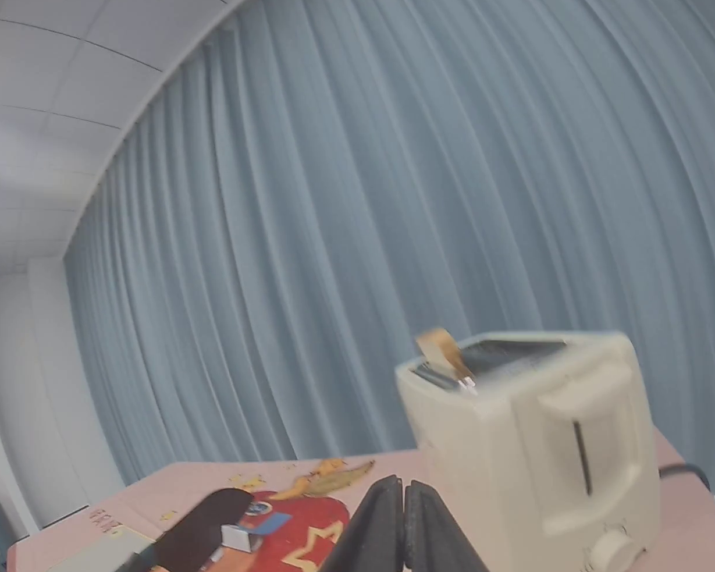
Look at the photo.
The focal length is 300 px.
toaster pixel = (534, 464)
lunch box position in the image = Not found.
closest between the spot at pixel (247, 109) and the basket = No basket visible.
